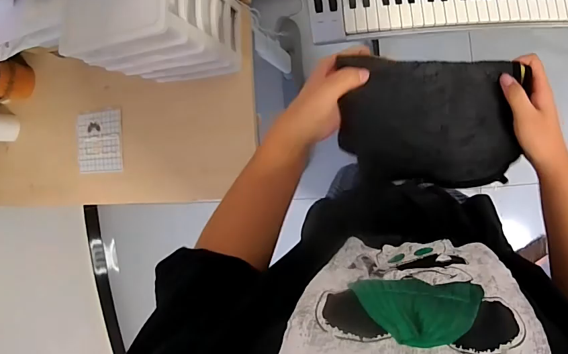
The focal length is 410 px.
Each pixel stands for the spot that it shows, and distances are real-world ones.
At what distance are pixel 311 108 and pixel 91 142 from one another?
0.700m

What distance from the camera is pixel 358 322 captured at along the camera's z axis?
0.790 feet

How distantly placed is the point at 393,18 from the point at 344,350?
28.32 inches

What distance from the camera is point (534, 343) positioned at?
203 millimetres

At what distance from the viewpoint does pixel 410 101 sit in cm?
39.1

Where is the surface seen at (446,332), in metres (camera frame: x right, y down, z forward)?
(0.098, 0.100, 0.230)

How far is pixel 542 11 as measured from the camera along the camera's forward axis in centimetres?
69.0

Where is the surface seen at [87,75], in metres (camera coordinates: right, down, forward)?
(-0.487, -0.231, 0.898)

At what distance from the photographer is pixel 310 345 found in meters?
0.226

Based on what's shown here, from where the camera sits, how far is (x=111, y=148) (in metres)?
0.883

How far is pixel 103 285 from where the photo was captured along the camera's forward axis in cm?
169.5

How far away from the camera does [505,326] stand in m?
0.221

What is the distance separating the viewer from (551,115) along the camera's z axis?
0.338 m

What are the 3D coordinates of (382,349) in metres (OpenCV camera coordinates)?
(0.054, 0.102, 0.220)
